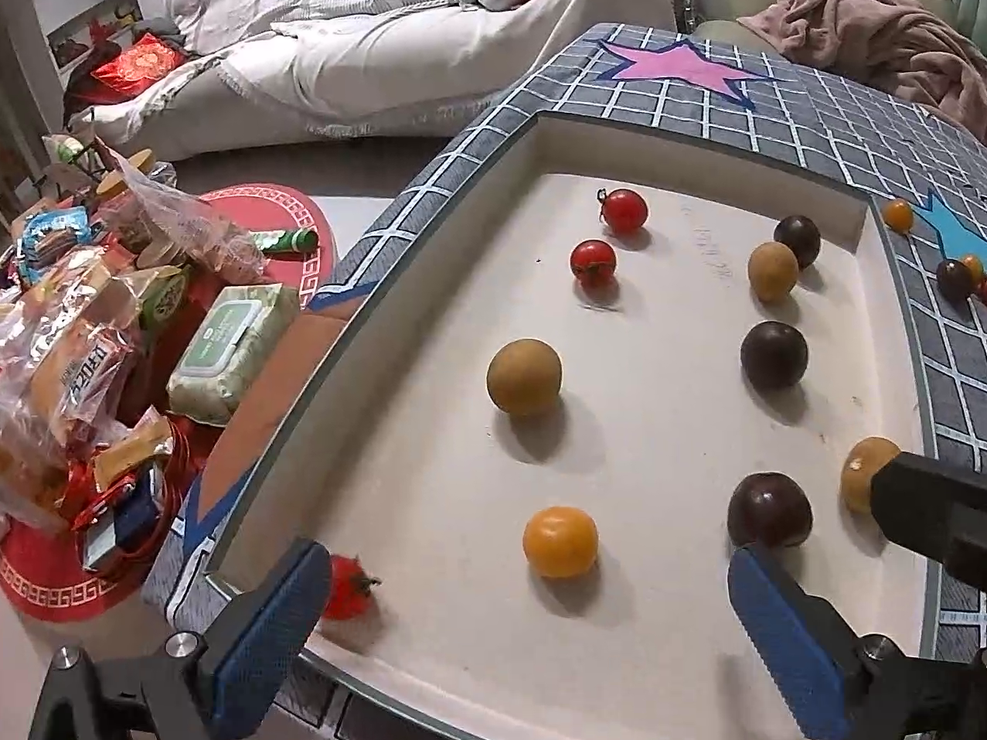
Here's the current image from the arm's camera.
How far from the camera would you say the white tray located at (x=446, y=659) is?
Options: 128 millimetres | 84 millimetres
128 millimetres
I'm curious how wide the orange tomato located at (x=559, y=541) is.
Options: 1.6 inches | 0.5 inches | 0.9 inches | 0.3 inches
0.9 inches
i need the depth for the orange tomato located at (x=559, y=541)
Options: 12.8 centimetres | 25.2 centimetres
12.8 centimetres
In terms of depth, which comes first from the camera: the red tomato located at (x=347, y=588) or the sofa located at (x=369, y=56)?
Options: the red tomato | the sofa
the red tomato
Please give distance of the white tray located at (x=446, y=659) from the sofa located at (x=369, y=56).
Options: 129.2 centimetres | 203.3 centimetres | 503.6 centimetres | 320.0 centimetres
129.2 centimetres
